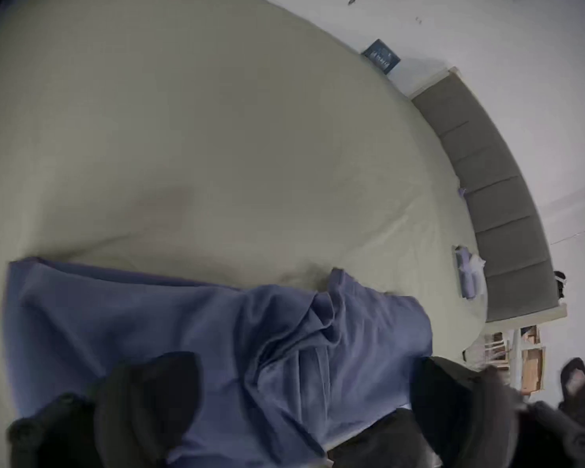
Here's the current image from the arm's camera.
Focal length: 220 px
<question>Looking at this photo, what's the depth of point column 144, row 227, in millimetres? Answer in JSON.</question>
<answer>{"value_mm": 137}</answer>
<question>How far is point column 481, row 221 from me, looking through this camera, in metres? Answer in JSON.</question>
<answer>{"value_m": 0.620}</answer>
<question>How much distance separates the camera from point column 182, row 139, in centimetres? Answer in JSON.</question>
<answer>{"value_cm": 17.5}</answer>
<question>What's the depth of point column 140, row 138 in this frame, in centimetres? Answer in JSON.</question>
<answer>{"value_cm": 15.2}</answer>
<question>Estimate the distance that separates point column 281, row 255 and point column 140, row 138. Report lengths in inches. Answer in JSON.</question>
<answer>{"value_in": 6.4}</answer>
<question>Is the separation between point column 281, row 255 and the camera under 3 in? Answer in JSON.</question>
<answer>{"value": false}</answer>
